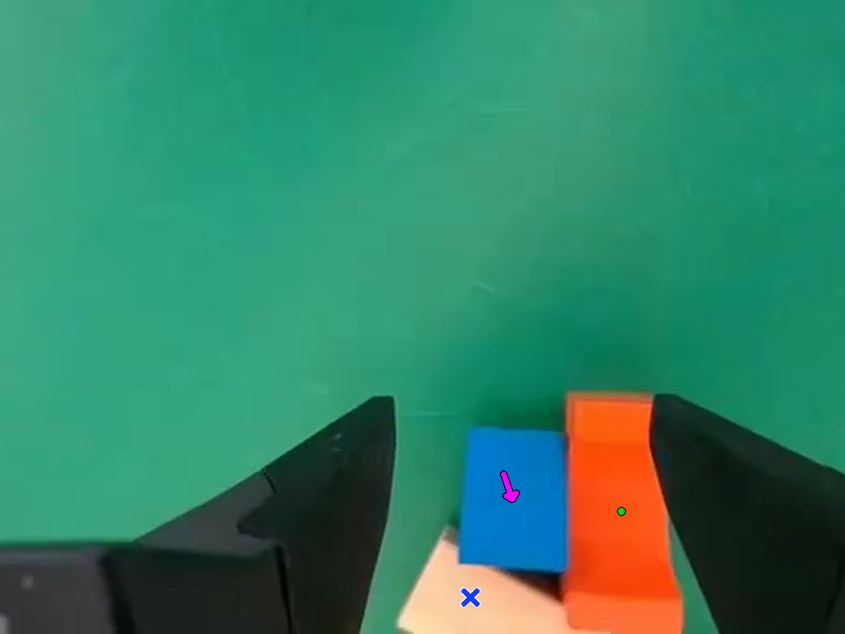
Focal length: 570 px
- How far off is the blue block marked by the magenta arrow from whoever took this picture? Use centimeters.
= 16
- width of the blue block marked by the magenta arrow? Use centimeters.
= 3
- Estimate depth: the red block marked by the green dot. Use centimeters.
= 16
